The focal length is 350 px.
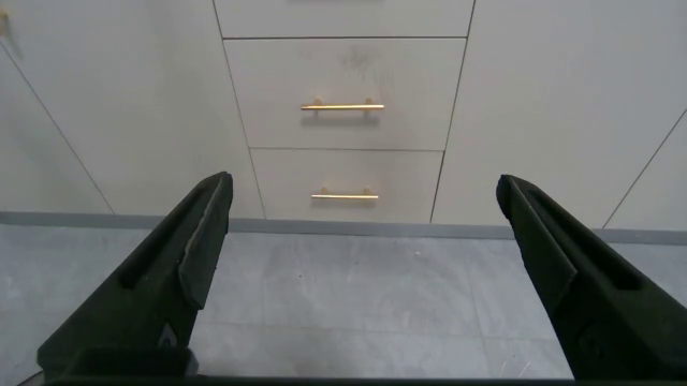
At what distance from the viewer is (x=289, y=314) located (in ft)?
2.559

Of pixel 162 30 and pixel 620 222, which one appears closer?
pixel 162 30

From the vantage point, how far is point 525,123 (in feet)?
2.102

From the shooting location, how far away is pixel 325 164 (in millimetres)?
729

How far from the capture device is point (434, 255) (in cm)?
87.9

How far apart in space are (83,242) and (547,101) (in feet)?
3.837

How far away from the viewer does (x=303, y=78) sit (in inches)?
23.70

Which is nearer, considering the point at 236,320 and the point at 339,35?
the point at 339,35

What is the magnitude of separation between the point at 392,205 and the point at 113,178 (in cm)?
64.4

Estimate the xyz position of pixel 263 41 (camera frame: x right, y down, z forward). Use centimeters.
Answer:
(-12.6, -24.2, 56.1)

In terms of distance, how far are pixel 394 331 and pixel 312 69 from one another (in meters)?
0.555

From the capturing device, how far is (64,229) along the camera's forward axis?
0.998 meters

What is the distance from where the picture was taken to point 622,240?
90.9cm

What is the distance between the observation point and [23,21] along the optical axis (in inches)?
22.21

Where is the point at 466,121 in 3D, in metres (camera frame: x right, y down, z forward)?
(0.227, -0.129, 0.642)

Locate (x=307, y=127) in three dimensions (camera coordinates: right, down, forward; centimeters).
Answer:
(-6.6, -12.4, 66.9)

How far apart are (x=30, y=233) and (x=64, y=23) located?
73.1cm

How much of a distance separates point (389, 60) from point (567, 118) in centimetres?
34.5

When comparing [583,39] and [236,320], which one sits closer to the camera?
[583,39]

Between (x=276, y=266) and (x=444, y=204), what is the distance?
433 mm

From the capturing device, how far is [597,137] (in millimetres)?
655
